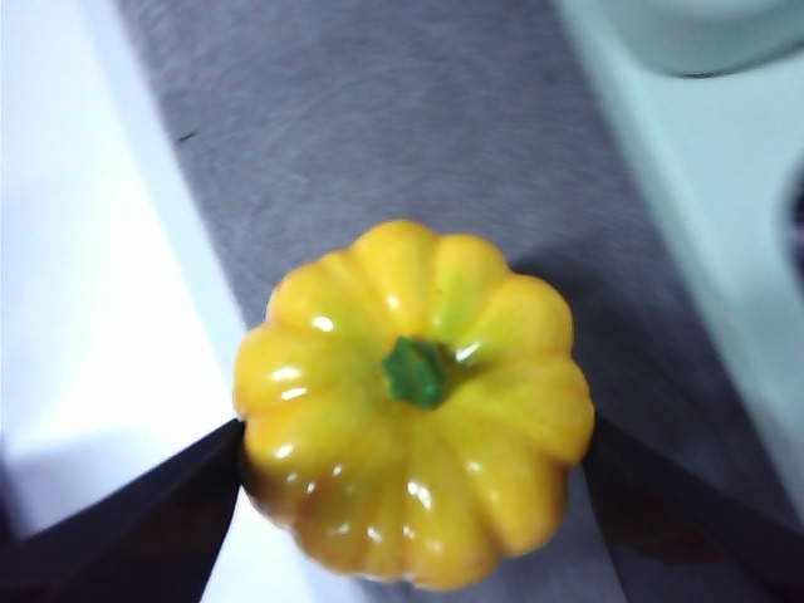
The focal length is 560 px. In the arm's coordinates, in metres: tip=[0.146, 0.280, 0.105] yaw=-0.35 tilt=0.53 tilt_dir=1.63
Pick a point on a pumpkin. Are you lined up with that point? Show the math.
Pumpkin: pixel (415, 400)
Going straight down, the gripper lands at: (416, 435)
Error right in the image ≈ 0.005 m
Error up in the image ≈ 0.010 m
Image right, in the arm's axes = (cos(yaw), sin(yaw)) = (cos(-0.35), sin(-0.35)) = (0.939, -0.343)
Image up, in the arm's axes = (-sin(yaw), cos(yaw)) = (0.343, 0.939)
Move = error right × image right + error up × image up = 0.005 × (0.939, -0.343) + 0.010 × (0.343, 0.939) = (0.008, 0.008) m
Goal = tip + move = (0.146, 0.280) + (0.008, 0.008) = (0.154, 0.288) m
Distance to move = √(0.008² + 0.008²) = 0.011 m
Lined up (within 0.02 m)? 0.011 < 0.02, so yes
